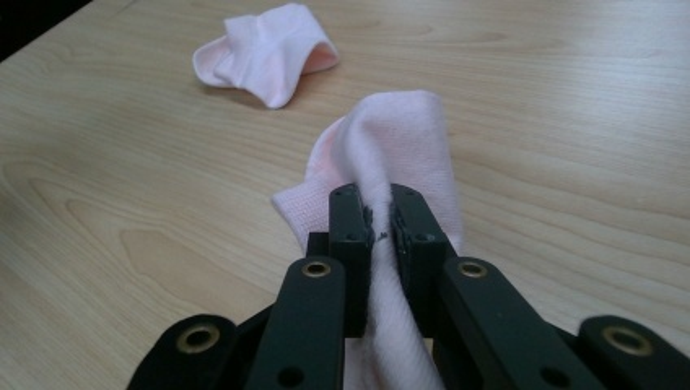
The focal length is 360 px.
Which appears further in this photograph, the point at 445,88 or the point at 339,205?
the point at 445,88

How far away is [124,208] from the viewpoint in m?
0.212

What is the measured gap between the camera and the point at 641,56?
0.652 feet

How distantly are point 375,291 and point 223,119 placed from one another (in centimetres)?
19.7

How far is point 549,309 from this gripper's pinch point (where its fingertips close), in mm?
82

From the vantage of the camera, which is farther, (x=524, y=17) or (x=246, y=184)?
(x=524, y=17)

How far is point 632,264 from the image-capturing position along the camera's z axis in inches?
5.43

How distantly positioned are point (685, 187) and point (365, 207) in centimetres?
15.1

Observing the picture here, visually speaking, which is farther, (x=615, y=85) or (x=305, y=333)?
(x=615, y=85)

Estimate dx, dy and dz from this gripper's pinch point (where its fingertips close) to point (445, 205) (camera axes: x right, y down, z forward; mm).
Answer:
(28, -3, 16)

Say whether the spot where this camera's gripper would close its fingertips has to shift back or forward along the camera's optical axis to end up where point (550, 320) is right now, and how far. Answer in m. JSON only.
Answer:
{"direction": "forward", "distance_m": 0.020}

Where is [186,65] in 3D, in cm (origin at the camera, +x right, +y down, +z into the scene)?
(-13.1, -10.7, 29.2)

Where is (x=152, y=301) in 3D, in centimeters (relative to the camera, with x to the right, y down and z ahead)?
(-9.4, 5.2, 17.1)

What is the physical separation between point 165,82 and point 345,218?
265 millimetres

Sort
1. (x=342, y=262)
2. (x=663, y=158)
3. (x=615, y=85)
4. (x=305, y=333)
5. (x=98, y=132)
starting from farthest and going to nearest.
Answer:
(x=98, y=132) → (x=615, y=85) → (x=663, y=158) → (x=342, y=262) → (x=305, y=333)

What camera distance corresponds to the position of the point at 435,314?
7.8 cm

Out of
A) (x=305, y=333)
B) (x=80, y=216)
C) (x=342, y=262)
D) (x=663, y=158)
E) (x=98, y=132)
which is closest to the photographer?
(x=305, y=333)

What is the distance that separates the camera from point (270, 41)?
0.255 meters

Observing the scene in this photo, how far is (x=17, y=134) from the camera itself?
0.935 ft

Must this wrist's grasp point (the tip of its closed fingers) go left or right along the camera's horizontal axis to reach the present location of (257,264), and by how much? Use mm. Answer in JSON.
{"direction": "left", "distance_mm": 51}

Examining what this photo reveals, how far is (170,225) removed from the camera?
197 mm

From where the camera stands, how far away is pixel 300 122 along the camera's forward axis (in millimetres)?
224

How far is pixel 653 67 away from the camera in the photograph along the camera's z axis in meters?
0.193

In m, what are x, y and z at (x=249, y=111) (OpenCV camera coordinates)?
(-0.064, -0.057, 0.241)

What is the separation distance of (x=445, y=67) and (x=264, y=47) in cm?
12.6

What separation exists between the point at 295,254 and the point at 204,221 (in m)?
0.059

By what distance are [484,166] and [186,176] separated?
0.563ft
